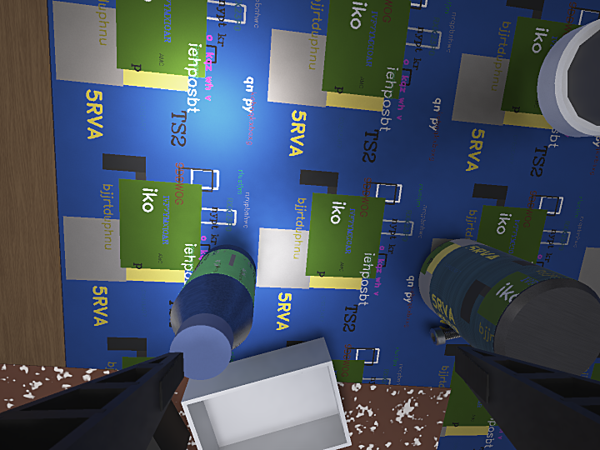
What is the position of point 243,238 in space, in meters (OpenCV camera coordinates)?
(-0.047, 0.012, 0.282)

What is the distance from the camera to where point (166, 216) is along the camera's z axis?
0.891 ft

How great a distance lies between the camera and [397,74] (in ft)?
0.882

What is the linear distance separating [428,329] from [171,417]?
0.245 metres

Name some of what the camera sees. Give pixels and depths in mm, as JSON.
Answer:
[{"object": "bolt", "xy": [442, 335], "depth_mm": 303}, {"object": "tray", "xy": [270, 405], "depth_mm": 310}, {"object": "bottle", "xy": [214, 311], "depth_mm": 181}, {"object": "can", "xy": [512, 306], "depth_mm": 197}]

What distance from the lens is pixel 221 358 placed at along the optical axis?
168mm

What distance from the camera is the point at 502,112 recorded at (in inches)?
11.18

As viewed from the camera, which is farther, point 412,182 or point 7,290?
point 7,290

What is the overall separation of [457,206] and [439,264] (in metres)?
0.058

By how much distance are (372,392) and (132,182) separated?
28.7 centimetres

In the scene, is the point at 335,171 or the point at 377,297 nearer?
the point at 335,171

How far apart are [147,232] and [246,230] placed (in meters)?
0.079

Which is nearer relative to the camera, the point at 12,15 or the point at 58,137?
the point at 58,137

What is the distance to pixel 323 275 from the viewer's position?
0.295 m

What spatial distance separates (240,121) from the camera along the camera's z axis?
0.864 feet

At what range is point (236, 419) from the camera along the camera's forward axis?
1.016 ft

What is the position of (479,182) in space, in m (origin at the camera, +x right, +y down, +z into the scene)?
(0.158, -0.038, 0.294)

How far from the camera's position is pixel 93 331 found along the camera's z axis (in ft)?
0.930
